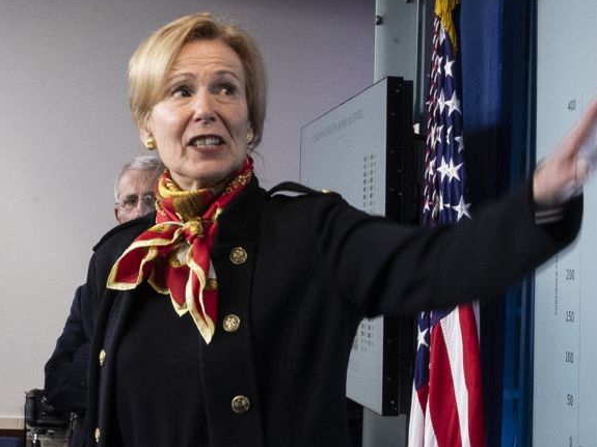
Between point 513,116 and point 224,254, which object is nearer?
point 224,254

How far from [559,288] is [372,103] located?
1.24m

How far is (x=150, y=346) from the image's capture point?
1216 millimetres

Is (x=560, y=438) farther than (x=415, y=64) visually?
No

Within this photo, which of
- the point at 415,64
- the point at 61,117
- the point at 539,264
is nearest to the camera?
the point at 539,264

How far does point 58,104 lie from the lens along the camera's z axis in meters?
4.74

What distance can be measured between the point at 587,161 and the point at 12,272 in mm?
4124

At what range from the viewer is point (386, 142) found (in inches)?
114

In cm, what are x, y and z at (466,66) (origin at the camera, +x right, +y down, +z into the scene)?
(43, -41, 272)

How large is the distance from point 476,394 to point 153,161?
1082 mm

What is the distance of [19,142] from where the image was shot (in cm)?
471

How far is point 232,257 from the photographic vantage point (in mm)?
1212

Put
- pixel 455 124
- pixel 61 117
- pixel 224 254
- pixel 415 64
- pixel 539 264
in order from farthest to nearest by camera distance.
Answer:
1. pixel 61 117
2. pixel 415 64
3. pixel 455 124
4. pixel 224 254
5. pixel 539 264

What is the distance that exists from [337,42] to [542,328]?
312 centimetres

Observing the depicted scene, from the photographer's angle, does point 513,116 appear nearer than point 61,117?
Yes

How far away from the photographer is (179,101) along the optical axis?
1272 mm

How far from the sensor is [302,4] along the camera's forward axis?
487cm

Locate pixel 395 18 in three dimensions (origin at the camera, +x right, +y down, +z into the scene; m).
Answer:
(0.30, -0.64, 3.25)

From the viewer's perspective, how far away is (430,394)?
239cm

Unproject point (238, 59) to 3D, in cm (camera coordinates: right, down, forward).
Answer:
(-8, -21, 132)

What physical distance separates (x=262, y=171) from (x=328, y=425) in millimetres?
3680

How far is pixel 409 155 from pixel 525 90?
0.47m

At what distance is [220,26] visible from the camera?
1.33m
